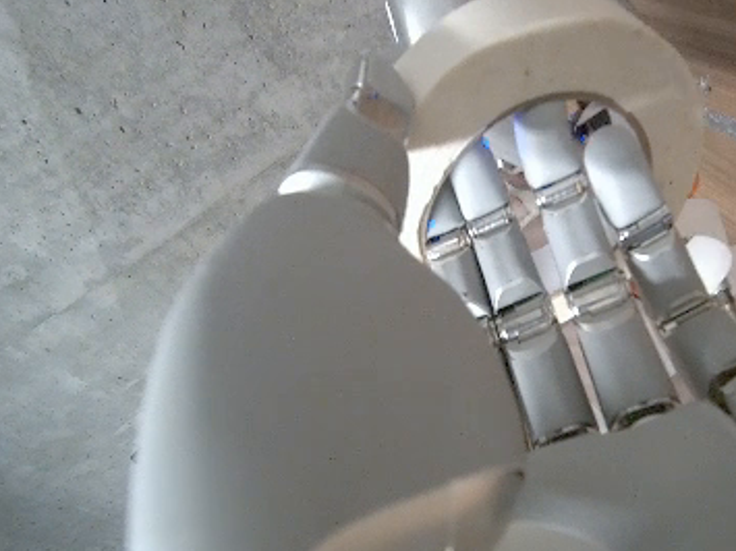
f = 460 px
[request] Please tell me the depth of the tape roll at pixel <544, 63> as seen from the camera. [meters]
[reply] Its depth is about 0.111 meters.
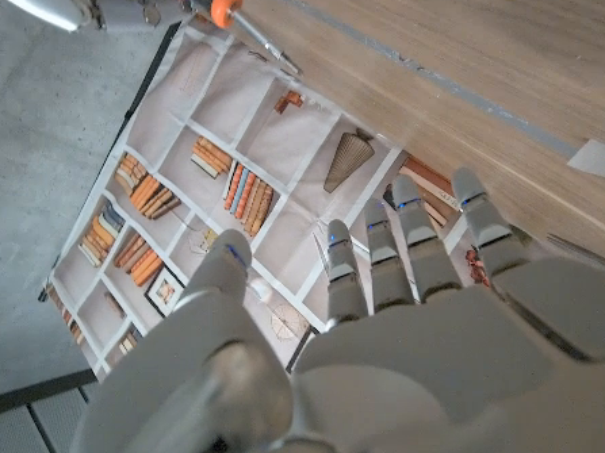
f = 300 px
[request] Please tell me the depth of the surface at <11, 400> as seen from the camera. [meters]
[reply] Its depth is about 1.347 meters.
